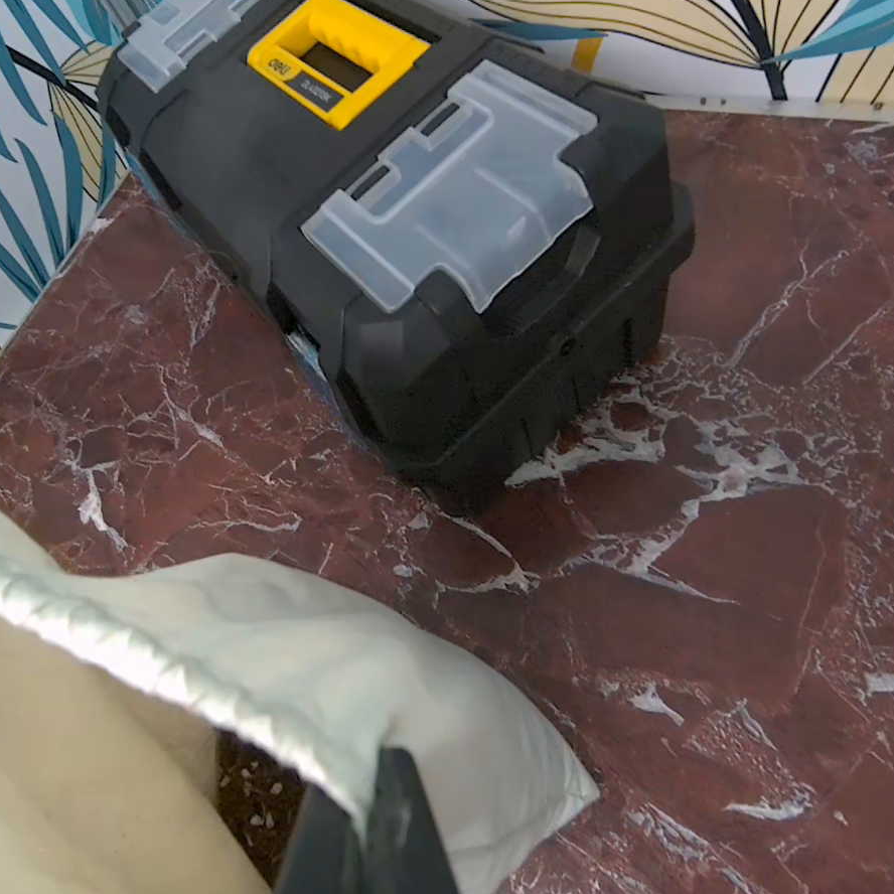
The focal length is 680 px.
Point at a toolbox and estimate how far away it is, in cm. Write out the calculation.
Location: (434, 196)
Endpoints: (264, 307), (538, 56)
Apparent span = √((538 − 264)² + (307 − 56)²) = 372 px
Physical span ≈ 18.5 cm
Depth = focal length × physical span ÷ apparent span = 680 × 18.5 ÷ 372 = 33.8 cm
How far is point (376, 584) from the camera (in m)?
0.441
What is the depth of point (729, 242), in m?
0.465
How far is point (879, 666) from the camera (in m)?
0.332
